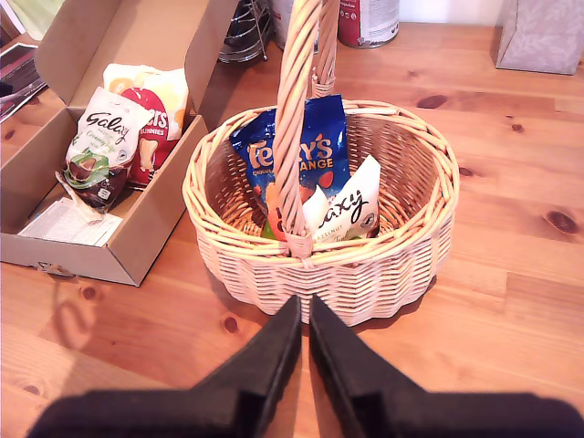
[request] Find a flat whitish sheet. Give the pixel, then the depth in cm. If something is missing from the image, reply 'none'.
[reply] x=68, y=222, 48.2 centimetres
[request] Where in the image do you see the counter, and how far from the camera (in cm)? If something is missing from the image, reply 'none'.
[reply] x=511, y=275, 37.2 centimetres
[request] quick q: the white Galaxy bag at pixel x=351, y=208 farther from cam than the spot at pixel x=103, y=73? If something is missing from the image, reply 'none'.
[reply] no
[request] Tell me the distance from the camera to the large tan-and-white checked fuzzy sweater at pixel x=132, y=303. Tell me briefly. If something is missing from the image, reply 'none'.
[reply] none
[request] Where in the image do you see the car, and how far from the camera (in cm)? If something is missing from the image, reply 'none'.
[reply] none
